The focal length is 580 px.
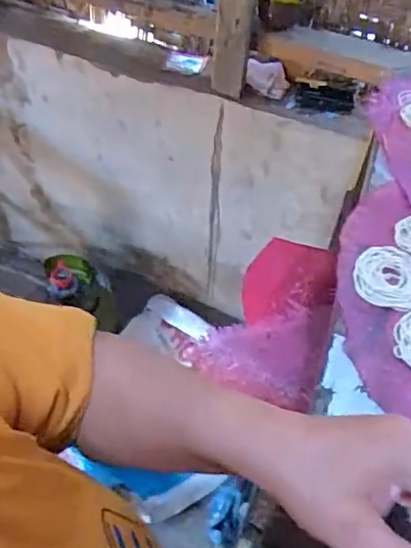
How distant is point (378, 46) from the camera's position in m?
1.05

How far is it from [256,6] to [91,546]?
930mm

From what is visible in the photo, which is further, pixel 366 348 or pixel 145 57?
pixel 145 57

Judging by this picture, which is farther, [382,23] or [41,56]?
[41,56]

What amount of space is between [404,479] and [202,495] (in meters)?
1.18

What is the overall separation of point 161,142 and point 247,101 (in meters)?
0.24

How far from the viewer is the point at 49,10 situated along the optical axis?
123.3cm

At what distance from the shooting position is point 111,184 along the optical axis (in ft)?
4.58

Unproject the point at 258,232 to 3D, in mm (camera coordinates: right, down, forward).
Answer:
(121, -98, 1323)

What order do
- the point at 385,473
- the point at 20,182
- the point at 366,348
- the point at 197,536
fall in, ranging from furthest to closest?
1. the point at 20,182
2. the point at 197,536
3. the point at 366,348
4. the point at 385,473

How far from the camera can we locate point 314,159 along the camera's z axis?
3.609ft

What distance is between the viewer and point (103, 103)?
1.22m

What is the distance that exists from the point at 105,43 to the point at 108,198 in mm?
383

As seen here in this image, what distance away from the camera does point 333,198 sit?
3.806 ft

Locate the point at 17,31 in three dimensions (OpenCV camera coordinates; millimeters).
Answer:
(-393, -509, 1184)

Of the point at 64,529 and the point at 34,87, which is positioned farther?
the point at 34,87

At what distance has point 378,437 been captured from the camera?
28.1cm

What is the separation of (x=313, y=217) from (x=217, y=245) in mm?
263

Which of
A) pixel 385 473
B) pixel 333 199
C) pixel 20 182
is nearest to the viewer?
pixel 385 473

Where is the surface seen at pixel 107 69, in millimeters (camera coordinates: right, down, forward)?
(-198, -415, 1148)

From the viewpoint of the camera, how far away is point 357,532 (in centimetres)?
27.0

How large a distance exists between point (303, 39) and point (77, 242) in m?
0.86

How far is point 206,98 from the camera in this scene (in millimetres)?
1090
